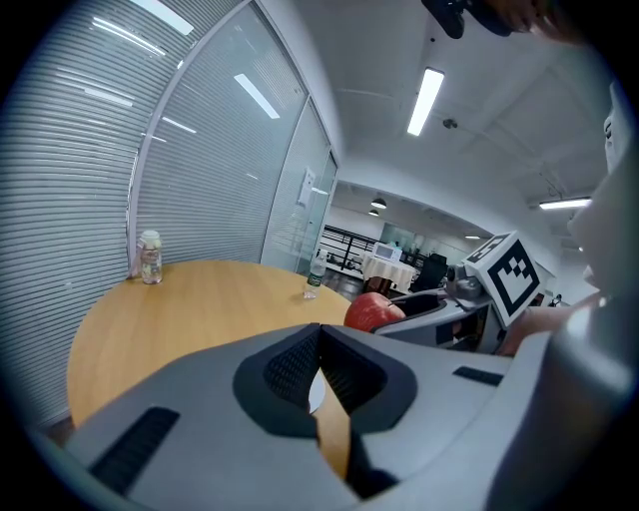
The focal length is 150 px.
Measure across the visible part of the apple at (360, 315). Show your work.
Physical size ~ 6.1 cm
Opposite edges: (343, 322), (391, 303)
Size in pixels = sqrt((391 - 343)**2 + (322 - 303)**2) = 52 px
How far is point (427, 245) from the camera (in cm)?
390.0
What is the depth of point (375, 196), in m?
4.097
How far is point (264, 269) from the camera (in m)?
0.801
